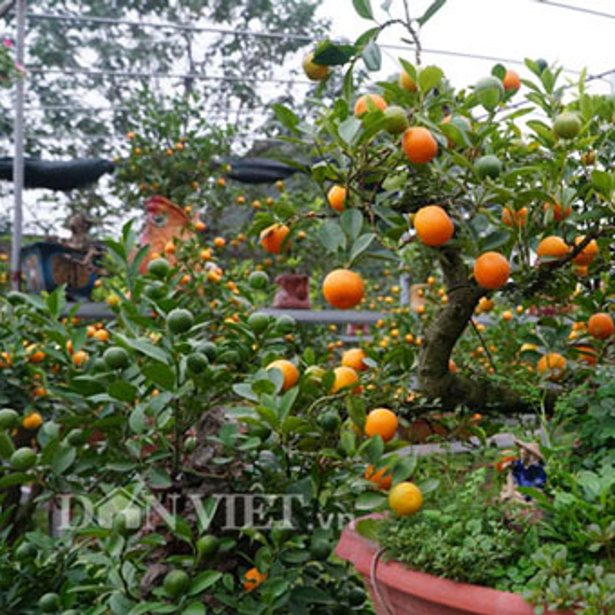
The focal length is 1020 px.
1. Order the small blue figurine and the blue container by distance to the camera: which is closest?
the small blue figurine
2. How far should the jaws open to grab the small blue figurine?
4 cm
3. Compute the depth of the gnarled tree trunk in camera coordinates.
102 cm
